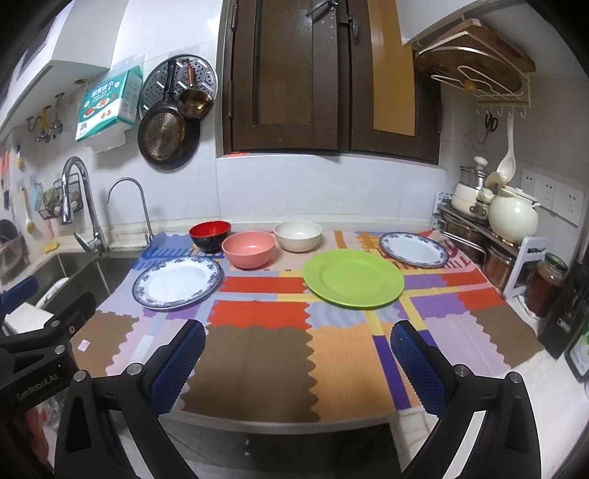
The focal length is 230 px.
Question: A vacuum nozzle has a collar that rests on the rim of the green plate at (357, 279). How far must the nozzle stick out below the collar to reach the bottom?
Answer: Approx. 1.5 cm.

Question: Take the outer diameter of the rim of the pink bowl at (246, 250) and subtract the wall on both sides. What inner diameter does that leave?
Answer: Approx. 11.6 cm.

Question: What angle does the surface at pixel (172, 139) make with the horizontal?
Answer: Approx. 87°.

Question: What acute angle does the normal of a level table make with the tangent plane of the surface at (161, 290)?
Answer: Approx. 89°.

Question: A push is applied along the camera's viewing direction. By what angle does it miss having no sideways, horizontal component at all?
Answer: Approx. 66°.

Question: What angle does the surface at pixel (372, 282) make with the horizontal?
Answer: Approx. 6°.

